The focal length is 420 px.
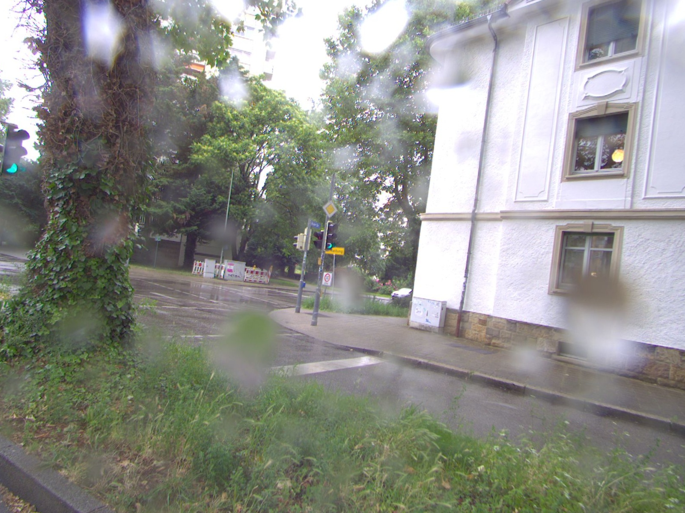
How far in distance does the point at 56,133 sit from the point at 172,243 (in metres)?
18.3

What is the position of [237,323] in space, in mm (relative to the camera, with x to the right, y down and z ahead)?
(-2783, 1726, 11040)

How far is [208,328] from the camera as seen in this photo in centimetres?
948

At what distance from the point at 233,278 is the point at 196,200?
638cm

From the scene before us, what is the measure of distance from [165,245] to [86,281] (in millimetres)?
46464

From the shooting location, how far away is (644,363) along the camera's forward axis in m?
10.1

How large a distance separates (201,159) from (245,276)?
9798 mm

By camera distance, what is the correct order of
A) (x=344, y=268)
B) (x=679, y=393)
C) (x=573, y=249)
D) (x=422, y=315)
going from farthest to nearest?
1. (x=344, y=268)
2. (x=422, y=315)
3. (x=573, y=249)
4. (x=679, y=393)

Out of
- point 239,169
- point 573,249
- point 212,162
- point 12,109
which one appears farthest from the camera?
point 239,169

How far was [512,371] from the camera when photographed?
30.0 feet

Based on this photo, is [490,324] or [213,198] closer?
[490,324]

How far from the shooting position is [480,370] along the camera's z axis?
8.77 m

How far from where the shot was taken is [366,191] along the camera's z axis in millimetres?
21813

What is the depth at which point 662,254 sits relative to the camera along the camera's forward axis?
1021 centimetres

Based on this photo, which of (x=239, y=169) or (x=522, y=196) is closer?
(x=522, y=196)

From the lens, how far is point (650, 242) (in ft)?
34.0

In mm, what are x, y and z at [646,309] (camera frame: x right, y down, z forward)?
(7111, 1209, 10288)

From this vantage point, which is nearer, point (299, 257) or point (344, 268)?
point (299, 257)

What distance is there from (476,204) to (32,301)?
1243cm

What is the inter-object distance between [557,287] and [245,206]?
27.5 metres

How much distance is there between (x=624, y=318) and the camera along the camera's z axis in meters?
10.5

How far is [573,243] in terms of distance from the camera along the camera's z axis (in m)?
12.0

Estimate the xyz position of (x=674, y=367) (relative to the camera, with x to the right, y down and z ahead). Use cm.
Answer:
(733, 238, 970)
